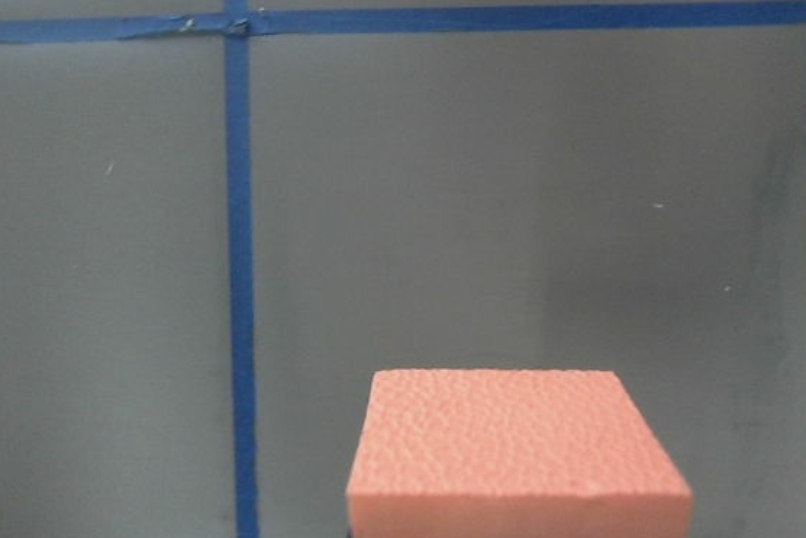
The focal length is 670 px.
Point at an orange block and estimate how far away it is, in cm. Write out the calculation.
Position in the image: (518, 502)
Edges: (350, 508), (690, 508)
Span in the image = 690 − 350 = 340 px
Real span ≈ 6.0 cm
Depth = focal length × real span ÷ span in the image = 670 × 6.0 ÷ 340 = 11.8 cm
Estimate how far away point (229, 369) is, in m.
0.285
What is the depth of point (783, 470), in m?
0.279
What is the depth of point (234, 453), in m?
0.287
